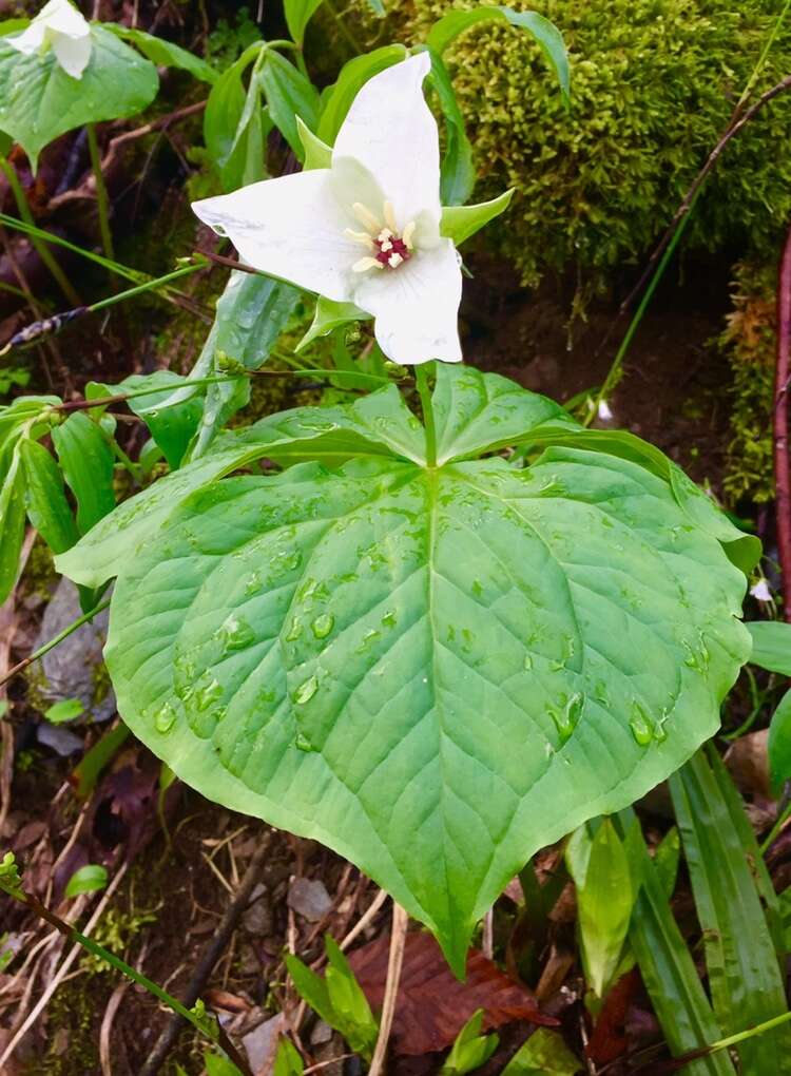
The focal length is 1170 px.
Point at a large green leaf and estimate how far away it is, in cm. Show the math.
Location: (425, 647)
Edge pixels: (113, 641), (748, 647)
Size in the image = sqrt((748 - 113)^2 + (647 - 641)^2) = 635 px
True size ≈ 12.8 cm
Depth = focal length * true size / size in the image = 1170 * 12.8 / 635 = 23.6 cm
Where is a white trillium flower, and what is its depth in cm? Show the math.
Location: (363, 221)
Edge pixels: (357, 96), (402, 363)
Size in the image = sqrt((402 - 357)^2 + (363 - 96)^2) = 271 px
True size ≈ 5.8 cm
Depth = focal length * true size / size in the image = 1170 * 5.8 / 271 = 25.0 cm
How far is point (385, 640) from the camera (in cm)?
23.1
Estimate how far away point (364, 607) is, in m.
0.235
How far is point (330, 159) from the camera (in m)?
0.254
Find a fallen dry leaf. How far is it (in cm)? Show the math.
Location: (441, 994)
Edge pixels: (358, 977), (556, 1020)
Size in the image = sqrt((556 - 358)^2 + (1020 - 977)^2) = 203 px
True size ≈ 5.3 cm
Depth = focal length * true size / size in the image = 1170 * 5.3 / 203 = 30.5 cm
